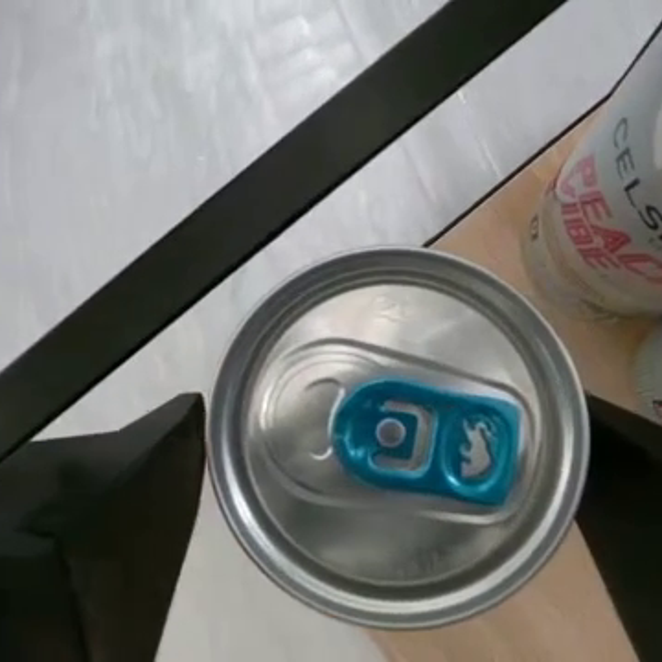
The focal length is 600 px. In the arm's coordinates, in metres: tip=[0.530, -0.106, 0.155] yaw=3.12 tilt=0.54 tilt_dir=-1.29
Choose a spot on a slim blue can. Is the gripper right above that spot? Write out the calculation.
Slim blue can: at (401, 442)
Where the gripper would land: (379, 434)
Gap right in the image ~ 0.005 m
Gap up in the image ~ -0.001 m
Image right, in the arm's axes = (cos(yaw), sin(yaw)) = (cos(3.12), sin(3.12)) = (-1.000, 0.022)
Image up, in the arm's axes = (-sin(yaw), cos(yaw)) = (-0.022, -1.000)
Move = gap right * image right + gap up * image up = 0.005 * (-1.000, 0.022) + (-0.001) * (-0.022, -1.000) = (-0.005, 0.001) m
Target = tip + move = (0.530, -0.106) + (-0.005, 0.001) = (0.525, -0.105) m
Distance to move = sqrt((-0.005)**2 + 0.001**2) = 0.005 m
Lined up (within 0.02 m)? 0.005 < 0.02, so yes
